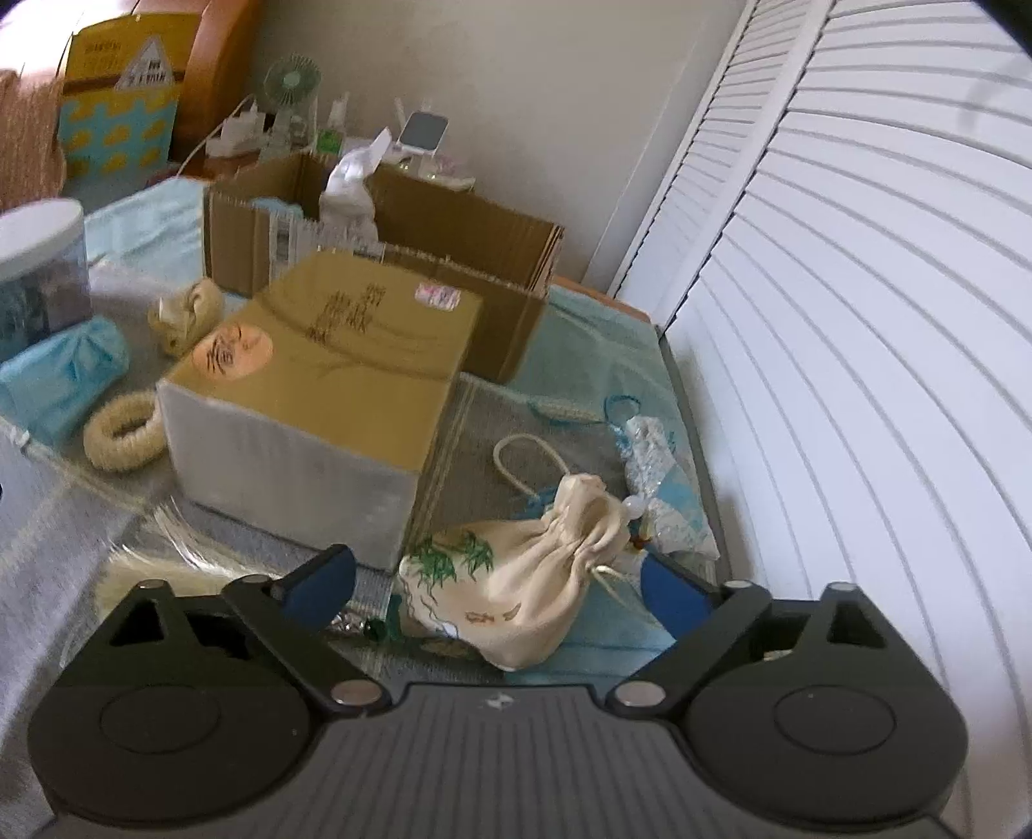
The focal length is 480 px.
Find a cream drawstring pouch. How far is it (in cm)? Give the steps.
Pixel: (500, 586)
Endpoints: (407, 634), (628, 534)
Span in the image = √((628 − 407)² + (634 − 534)²) = 243 px
Physical span ≈ 7.6 cm
Distance from the camera = focal length × physical span ÷ span in the image = 480 × 7.6 ÷ 243 = 15.0 cm
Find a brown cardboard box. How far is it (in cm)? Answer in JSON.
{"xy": [302, 415], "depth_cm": 13.8}
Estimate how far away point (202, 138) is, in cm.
63.3
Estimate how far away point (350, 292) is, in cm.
19.6
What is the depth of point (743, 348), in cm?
31.5
